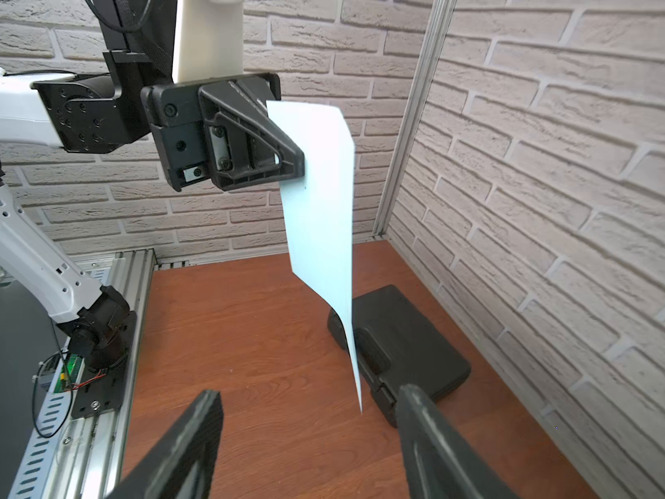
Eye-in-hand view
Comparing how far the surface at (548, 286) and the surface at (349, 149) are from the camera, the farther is the surface at (548, 286).
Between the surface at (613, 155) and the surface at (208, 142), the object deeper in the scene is the surface at (613, 155).
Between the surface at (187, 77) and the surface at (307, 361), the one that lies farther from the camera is the surface at (307, 361).
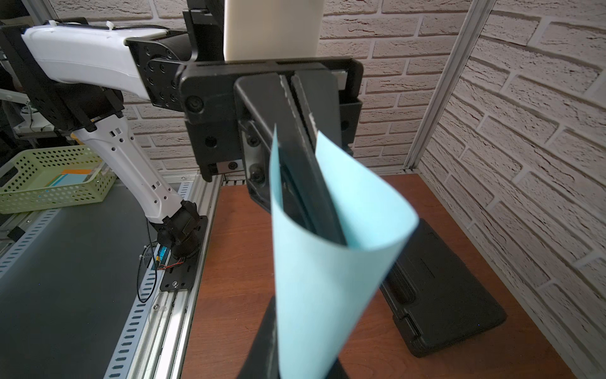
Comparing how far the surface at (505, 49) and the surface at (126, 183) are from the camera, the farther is the surface at (505, 49).
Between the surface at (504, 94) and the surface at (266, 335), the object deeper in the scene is the surface at (504, 94).
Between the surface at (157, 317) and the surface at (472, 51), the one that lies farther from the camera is the surface at (472, 51).
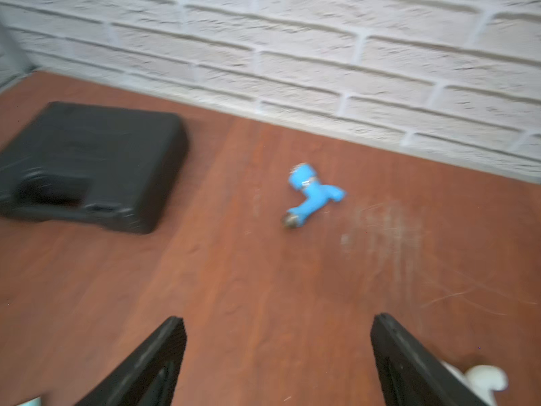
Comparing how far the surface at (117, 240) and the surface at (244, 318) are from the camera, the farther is the surface at (117, 240).
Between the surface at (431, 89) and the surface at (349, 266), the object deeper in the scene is the surface at (431, 89).
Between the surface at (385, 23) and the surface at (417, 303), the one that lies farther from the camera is the surface at (385, 23).
